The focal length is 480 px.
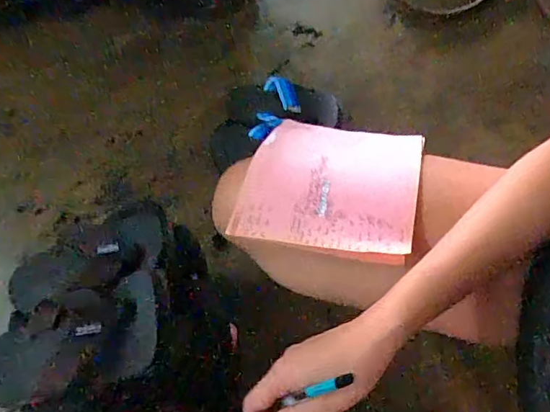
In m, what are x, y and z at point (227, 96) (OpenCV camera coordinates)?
(-0.070, -0.174, 0.766)

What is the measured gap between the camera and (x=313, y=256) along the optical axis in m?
0.43

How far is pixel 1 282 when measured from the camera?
0.75 metres

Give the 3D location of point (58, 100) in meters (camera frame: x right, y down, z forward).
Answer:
(-0.323, -0.163, 0.773)

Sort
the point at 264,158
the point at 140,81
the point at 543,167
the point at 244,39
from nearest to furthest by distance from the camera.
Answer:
the point at 543,167, the point at 264,158, the point at 140,81, the point at 244,39

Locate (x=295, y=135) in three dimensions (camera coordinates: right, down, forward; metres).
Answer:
(0.026, -0.077, 0.514)

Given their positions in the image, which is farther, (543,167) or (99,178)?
(99,178)

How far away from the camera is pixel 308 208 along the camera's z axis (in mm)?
438

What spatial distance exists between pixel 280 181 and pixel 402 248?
0.426ft

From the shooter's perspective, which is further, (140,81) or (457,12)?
(457,12)

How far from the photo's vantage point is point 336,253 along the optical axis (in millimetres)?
413

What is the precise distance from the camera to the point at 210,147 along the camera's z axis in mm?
787

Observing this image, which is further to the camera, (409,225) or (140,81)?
(140,81)

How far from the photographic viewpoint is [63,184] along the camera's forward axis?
2.588 feet

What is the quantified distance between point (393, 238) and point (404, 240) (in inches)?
0.40

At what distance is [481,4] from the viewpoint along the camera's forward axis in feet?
2.80

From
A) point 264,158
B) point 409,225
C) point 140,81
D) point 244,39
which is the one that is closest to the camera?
point 409,225

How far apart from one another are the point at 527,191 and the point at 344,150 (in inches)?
7.54

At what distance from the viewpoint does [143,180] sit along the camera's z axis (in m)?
0.79

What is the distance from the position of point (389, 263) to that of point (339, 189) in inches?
3.30

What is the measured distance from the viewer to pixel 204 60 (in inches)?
32.34

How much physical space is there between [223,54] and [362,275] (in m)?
0.54

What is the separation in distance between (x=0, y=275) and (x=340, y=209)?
0.56m
